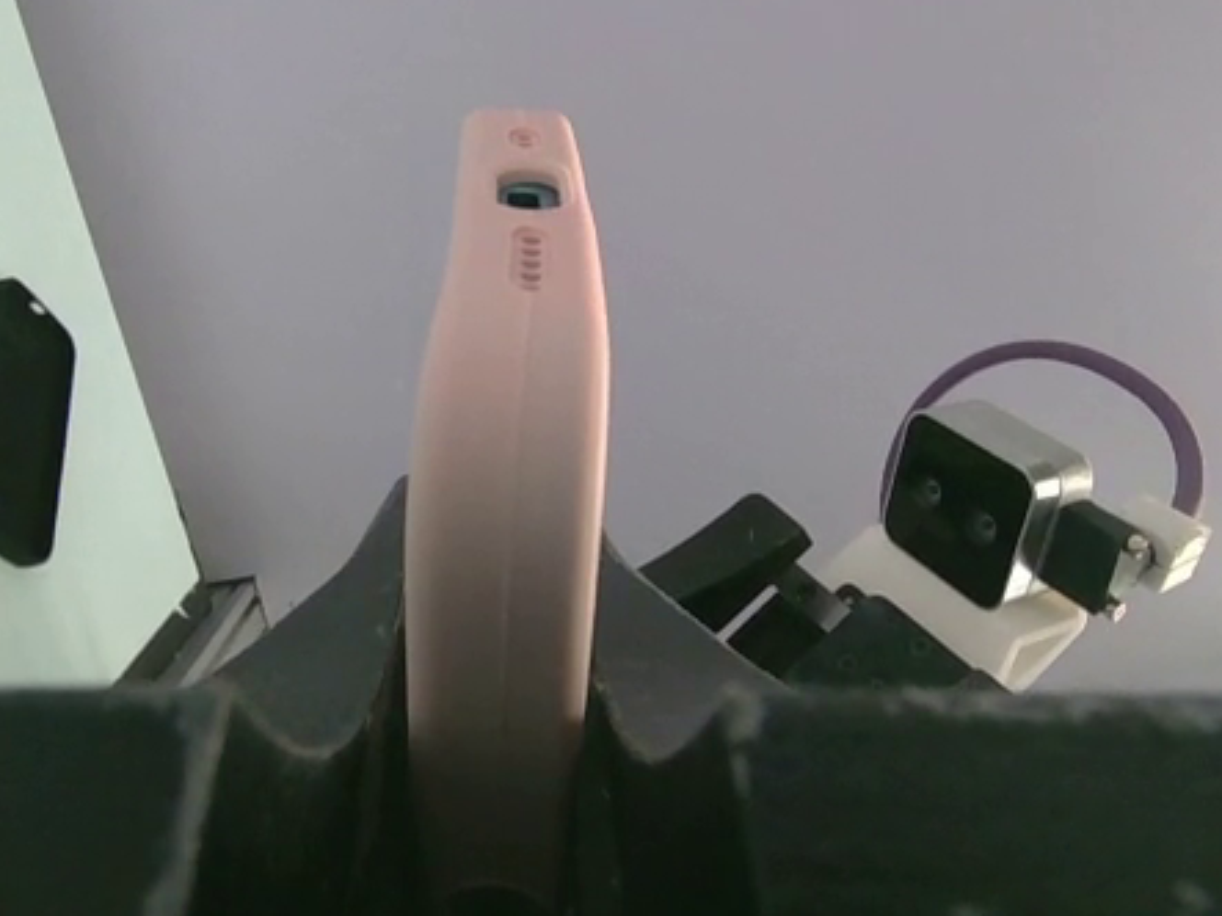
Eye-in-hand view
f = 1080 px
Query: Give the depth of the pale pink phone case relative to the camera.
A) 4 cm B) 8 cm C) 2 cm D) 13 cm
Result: B) 8 cm
